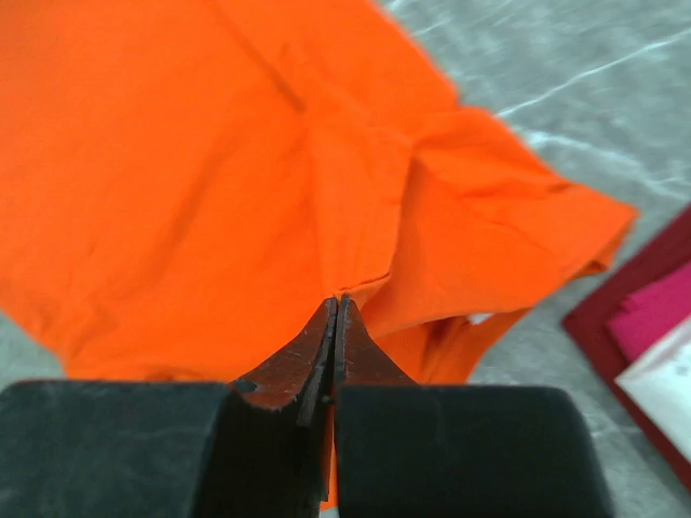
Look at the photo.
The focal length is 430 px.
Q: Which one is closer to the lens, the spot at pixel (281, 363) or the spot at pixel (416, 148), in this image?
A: The spot at pixel (281, 363) is nearer.
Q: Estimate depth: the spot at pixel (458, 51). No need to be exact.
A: About 30 cm from the camera.
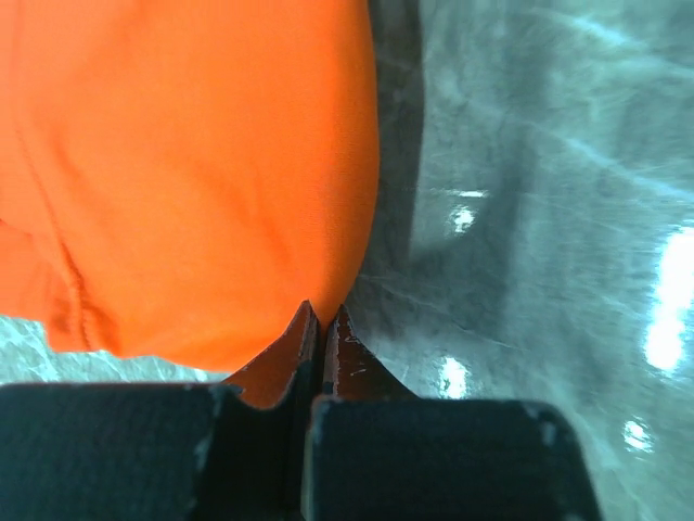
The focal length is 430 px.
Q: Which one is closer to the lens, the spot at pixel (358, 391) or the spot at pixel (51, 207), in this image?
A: The spot at pixel (358, 391) is nearer.
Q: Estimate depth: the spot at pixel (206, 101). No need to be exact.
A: About 17 cm from the camera.
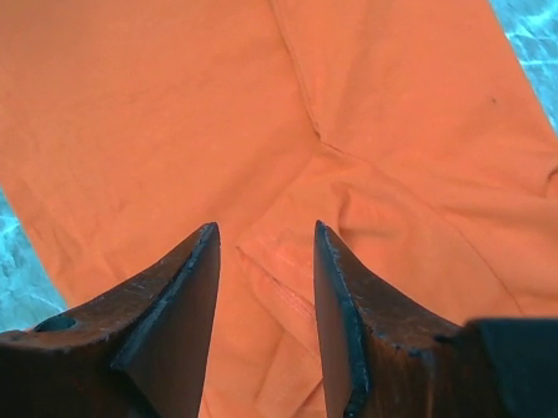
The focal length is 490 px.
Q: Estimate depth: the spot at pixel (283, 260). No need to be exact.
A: About 28 cm from the camera.
